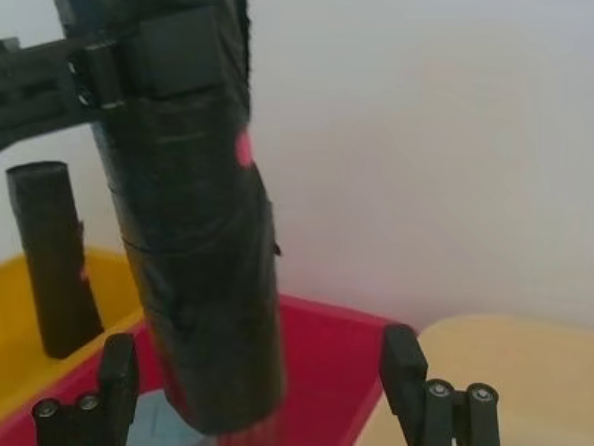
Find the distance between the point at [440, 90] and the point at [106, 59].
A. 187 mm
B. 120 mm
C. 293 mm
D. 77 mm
C
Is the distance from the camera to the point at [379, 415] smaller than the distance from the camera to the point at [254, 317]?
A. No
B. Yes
A
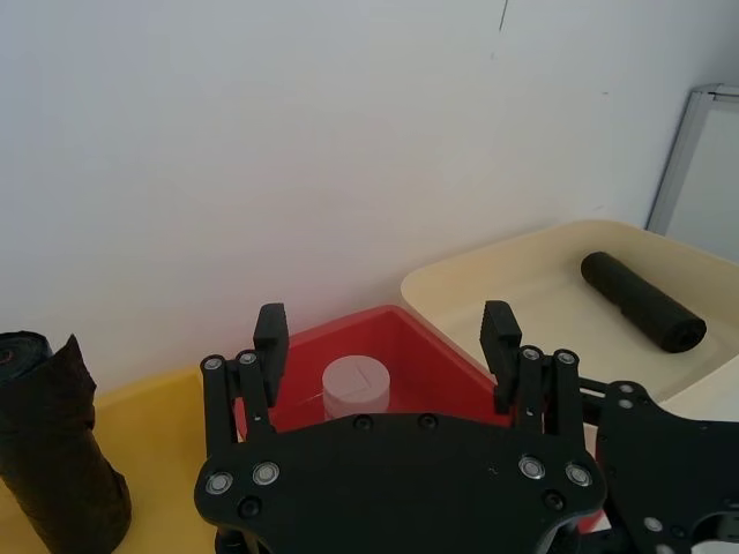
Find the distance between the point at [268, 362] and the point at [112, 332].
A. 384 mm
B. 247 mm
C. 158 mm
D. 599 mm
B
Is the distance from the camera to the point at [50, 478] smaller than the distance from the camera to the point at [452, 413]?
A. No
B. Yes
B
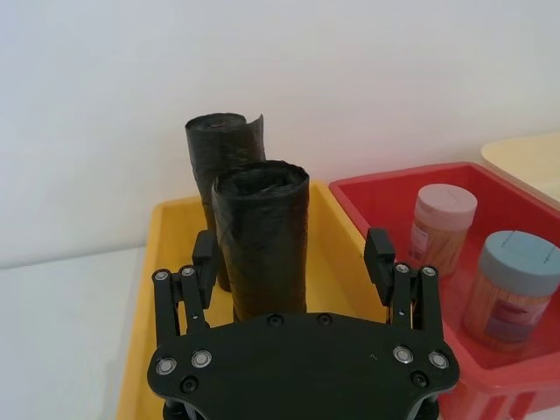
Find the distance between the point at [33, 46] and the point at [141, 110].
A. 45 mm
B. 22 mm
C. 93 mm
C
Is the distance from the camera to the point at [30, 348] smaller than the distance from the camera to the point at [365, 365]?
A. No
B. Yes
A
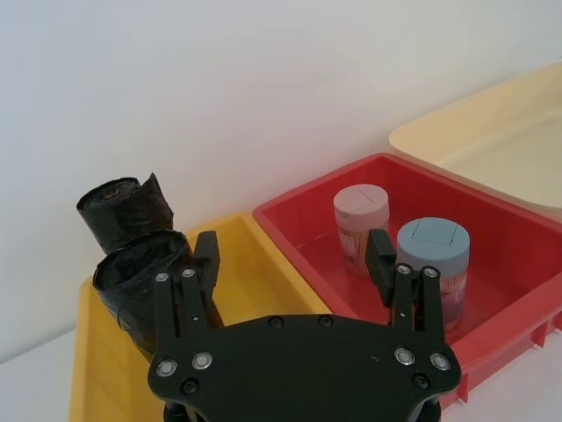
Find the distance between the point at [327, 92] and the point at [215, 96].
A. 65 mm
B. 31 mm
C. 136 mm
C
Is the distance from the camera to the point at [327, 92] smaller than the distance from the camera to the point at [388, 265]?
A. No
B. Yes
A
